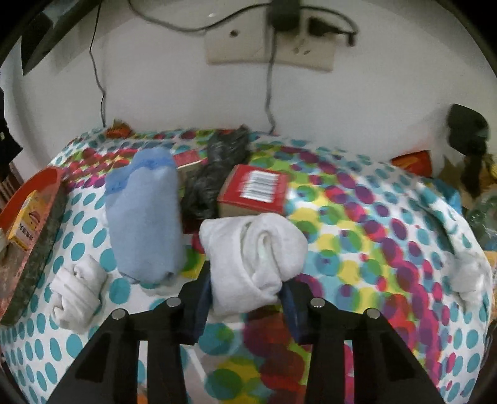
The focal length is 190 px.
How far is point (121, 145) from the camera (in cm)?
28.3
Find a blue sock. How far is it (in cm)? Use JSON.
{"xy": [142, 202], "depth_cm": 10.8}
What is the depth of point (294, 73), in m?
0.197
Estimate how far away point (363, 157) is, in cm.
24.3
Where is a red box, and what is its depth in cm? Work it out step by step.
Position in the image: (251, 190)
Opposite edges: (220, 191), (287, 188)
Size in the image = √((287 - 220)² + (191 - 188)²) = 67 px
Physical size ≈ 4.7 cm
Distance = focal length · physical size / size in the image = 190 · 4.7 / 67 = 13.3 cm
